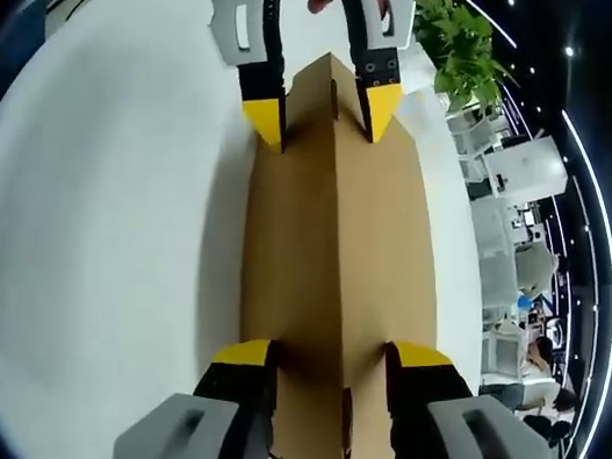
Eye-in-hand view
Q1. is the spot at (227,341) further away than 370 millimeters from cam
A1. no

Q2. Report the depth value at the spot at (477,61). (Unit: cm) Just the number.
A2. 36.1

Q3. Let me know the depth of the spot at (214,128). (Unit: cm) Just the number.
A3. 19.9

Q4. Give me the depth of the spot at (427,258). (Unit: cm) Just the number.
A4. 17.7

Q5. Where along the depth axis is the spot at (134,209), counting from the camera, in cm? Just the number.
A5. 14.4

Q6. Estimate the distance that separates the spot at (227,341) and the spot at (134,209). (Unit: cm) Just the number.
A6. 12.0

